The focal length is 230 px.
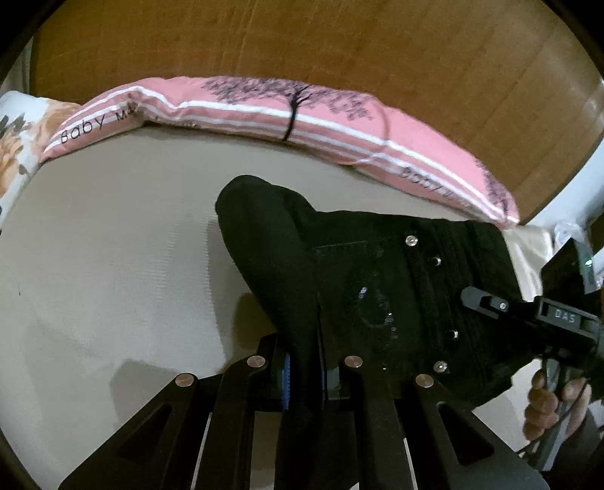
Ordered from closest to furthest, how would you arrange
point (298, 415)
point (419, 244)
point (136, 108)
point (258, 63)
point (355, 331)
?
point (298, 415), point (355, 331), point (419, 244), point (136, 108), point (258, 63)

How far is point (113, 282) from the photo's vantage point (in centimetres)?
15.5

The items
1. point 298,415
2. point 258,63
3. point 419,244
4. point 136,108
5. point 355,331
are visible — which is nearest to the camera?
point 298,415

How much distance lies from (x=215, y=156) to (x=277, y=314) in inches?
9.74

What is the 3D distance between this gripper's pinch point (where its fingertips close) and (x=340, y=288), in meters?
0.04

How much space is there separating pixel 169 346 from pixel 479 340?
0.816 ft

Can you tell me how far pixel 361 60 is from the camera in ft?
1.09

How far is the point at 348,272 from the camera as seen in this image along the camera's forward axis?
16.1 cm

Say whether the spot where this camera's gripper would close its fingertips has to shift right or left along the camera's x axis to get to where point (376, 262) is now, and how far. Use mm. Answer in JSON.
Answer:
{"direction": "right", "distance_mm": 56}

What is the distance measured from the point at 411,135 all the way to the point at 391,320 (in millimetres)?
324

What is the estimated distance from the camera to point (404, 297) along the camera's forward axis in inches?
6.28

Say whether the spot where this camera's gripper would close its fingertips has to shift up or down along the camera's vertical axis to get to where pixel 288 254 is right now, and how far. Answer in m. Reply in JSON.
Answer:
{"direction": "up", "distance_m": 0.035}

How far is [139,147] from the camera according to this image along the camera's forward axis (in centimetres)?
24.2

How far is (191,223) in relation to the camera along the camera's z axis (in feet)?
0.70

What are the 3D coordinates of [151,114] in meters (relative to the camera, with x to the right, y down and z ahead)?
(-0.215, -0.200, 0.232)

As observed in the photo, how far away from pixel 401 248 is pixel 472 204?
38.0 centimetres

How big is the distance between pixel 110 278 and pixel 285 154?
0.909 ft

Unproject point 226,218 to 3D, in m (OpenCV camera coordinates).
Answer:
(-0.052, -0.025, 0.151)

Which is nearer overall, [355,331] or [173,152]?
[355,331]

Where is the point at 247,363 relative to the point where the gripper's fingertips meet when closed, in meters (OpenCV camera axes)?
(-0.021, 0.007, -0.049)

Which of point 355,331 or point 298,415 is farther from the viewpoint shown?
point 355,331

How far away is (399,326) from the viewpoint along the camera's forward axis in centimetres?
14.7

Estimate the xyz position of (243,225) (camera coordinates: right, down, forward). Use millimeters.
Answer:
(-38, -19, 142)

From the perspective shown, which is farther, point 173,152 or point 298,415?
point 173,152

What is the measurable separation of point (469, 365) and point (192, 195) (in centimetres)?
30.9

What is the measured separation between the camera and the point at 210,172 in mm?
256

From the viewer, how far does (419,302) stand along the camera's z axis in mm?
158
